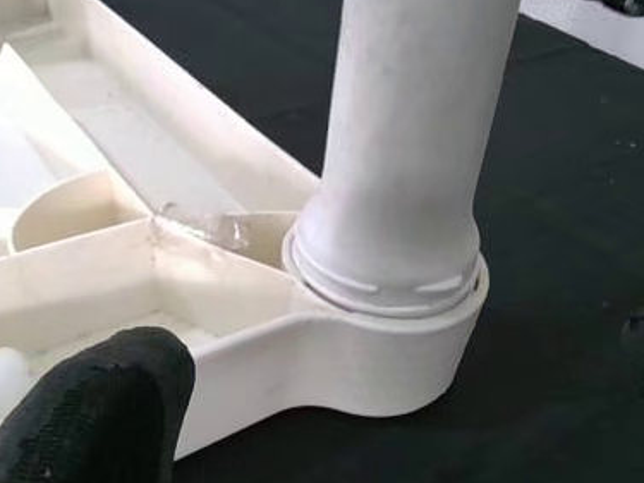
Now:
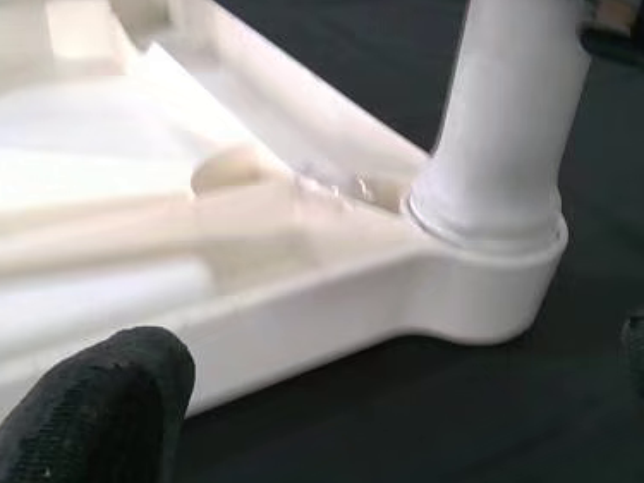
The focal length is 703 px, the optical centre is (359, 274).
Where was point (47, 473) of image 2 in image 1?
on the gripper
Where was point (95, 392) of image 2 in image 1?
on the gripper
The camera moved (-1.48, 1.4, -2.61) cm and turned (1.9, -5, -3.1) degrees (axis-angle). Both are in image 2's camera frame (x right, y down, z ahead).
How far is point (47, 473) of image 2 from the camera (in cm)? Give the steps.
Match in image 1: it moves with the camera, so can't triangulate
Depth by eye ≈ 6.5 cm
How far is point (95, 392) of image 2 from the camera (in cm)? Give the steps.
Match in image 1: it moves with the camera, so can't triangulate
Depth by eye ≈ 7.4 cm
